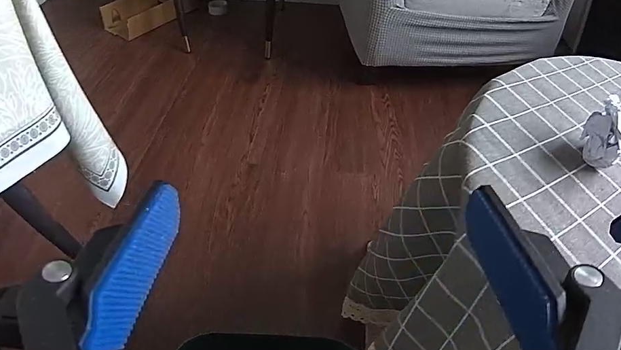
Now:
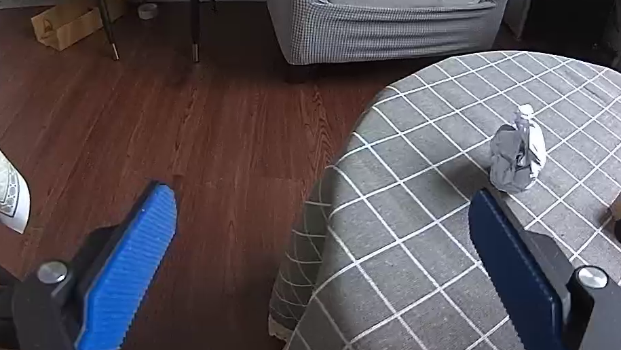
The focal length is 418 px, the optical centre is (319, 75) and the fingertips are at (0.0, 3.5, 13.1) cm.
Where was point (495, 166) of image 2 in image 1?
[588, 145]
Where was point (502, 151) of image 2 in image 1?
[596, 131]
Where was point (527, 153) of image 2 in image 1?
[615, 133]
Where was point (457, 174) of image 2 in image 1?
[557, 151]
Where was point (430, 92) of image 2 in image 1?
[528, 86]
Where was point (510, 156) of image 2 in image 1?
[603, 135]
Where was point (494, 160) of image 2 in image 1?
[587, 139]
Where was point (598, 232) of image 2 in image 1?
out of view
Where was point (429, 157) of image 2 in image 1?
[535, 136]
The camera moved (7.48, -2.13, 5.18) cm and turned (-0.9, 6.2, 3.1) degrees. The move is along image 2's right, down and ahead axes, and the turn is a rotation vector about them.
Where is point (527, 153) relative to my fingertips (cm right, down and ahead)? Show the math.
In image 1: (615, 133)
Lens distortion: significant, but it mostly cancels in the depth
Corrected for the turn = (615, 133) rotated by (0.9, -6.2, -3.1) degrees = (554, 109)
Disparity in y = 109 - 153 = -44 px
Pixels from centre = 109 - 75 = 34 px
Depth = (focal length × move down - pixels from centre × move ahead) / disparity = (418 × (-2.13) - 34 × 5.18) / (-44) = (-890.34 - 176.12) / (-44) = -1066.46 / (-44) = 24.2 cm
Right of the camera ≈ 13.3 cm
Down from the camera ≈ 5.1 cm
From the fingertips = (right, down, depth) - fingertips = (13.3, 5.1, 24.2) - (0.0, 3.5, 13.1) = (13.3, 1.6, 11.1) cm
Between the fingers? no
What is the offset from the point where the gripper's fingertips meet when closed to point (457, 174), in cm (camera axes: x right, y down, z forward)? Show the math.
In image 1: (557, 151)
Lens distortion: too large to triangulate
Estimated depth ≈ 28.8 cm
Right of the camera ≈ 10.0 cm
Down from the camera ≈ 7.2 cm
From the fingertips = (right, down, depth) - fingertips = (10.0, 7.2, 28.8) - (0.0, 3.5, 13.1) = (10.0, 3.7, 15.7) cm
Between the fingers? no
